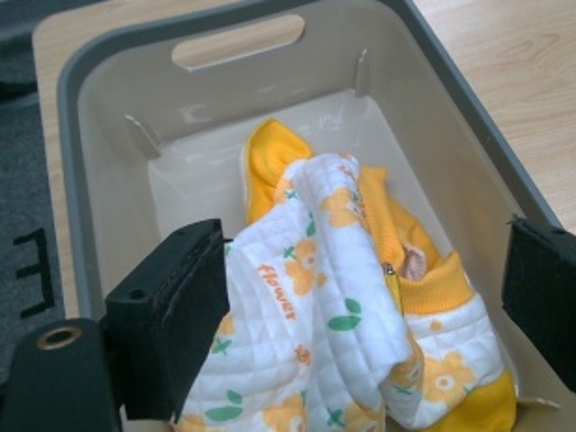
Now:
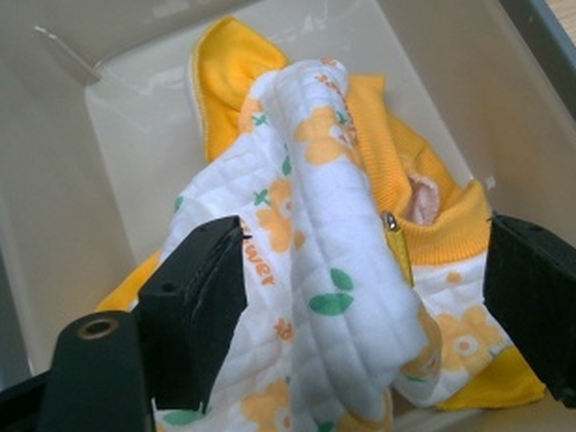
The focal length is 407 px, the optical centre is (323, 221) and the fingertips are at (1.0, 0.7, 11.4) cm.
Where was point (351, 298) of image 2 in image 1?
[359, 318]
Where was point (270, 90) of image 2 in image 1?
[300, 173]
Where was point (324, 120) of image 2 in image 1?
[343, 197]
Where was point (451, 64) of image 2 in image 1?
[437, 164]
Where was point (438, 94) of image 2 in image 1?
[427, 185]
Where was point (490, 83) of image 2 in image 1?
[465, 179]
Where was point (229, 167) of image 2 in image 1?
[266, 227]
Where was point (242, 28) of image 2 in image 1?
[281, 127]
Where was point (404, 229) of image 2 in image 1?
[399, 279]
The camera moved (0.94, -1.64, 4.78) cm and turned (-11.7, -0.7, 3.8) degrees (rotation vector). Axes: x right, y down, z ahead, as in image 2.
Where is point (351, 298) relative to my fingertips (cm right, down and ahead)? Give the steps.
Same point in image 1: (359, 318)
Lens distortion: small
With the camera's turn undone = (359, 318) rotated by (11.7, 0.7, -3.8) degrees = (366, 231)
Shift in y = 231 − 298 = -67 px
Pixels from centre = 231 − 221 = 10 px
Depth = (focal length × move down − pixels from centre × move ahead) ÷ shift = (407 × (-1.64) − 10 × 4.78) ÷ (-67) = (-667.48 − 47.8) ÷ (-67) = -715.28 ÷ (-67) = 10.7 cm
Right of the camera = (x − centre x) × depth ÷ focal length = (351 − 323) × 10.7 ÷ 407 = 0.7 cm
Down from the camera = (y − centre y) × depth ÷ focal length = (298 − 221) × 10.7 ÷ 407 = 2.0 cm
Offset = (right, down, depth) − fingertips = (0.7, 2.0, 10.7) − (1.0, 0.7, 11.4) = (-0.3, 1.3, -0.7) cm
If I closed now, would that point be between the fingertips? maybe
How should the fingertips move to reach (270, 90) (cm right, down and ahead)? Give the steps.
Same point in image 1: (300, 173)
Lens distortion: small
With the camera's turn undone = (300, 173) rotated by (11.7, 0.7, -3.8) degrees = (298, 87)
Shift in x = 298 − 270 = 28 px
Pixels from centre = 298 − 323 = -25 px
Depth = (focal length × move right − pixels from centre × move ahead) ÷ shift = (407 × 0.94 − (-25) × 4.78) ÷ 28 = (382.58 − (-119.5)) ÷ 28 = 502.08 ÷ 28 = 17.9 cm
Right of the camera = (x − centre x) × depth ÷ focal length = (270 − 323) × 17.9 ÷ 407 = -2.3 cm
Down from the camera = (y − centre y) × depth ÷ focal length = (90 − 221) × 17.9 ÷ 407 = -5.8 cm
Offset = (right, down, depth) − fingertips = (-2.3, -5.8, 17.9) − (1.0, 0.7, 11.4) = (-3.3, -6.5, 6.5) cm
If I closed now, would that point be between the fingertips? no
